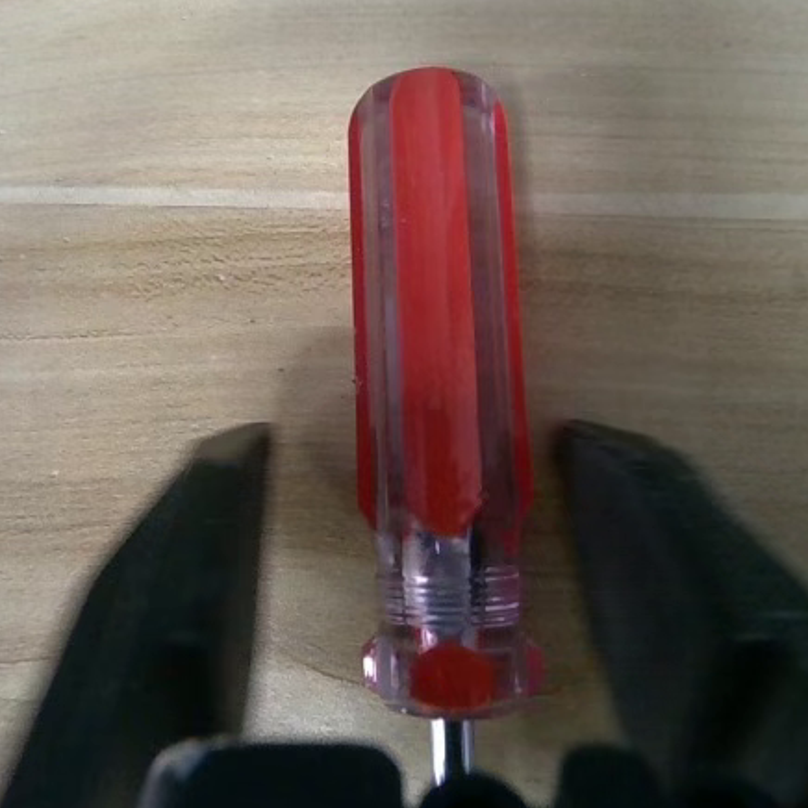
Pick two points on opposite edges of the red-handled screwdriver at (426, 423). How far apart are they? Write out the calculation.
Actual span ≈ 2.3 cm
Edges: (356, 427), (526, 419)
Span in pixels = √((526 − 356)² + (427 − 419)²) = 170 px
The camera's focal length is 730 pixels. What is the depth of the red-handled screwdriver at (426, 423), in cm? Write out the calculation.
Depth = focal length × actual span ÷ span in pixels = 730 × 2.3 ÷ 170 = 9.9 cm
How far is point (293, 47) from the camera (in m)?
0.128
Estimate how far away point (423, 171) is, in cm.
9.8
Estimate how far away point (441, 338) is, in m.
0.094
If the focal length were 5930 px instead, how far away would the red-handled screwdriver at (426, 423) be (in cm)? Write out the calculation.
Depth = focal length × actual span ÷ span in pixels = 5930 × 2.3 ÷ 170 = 80.2 cm
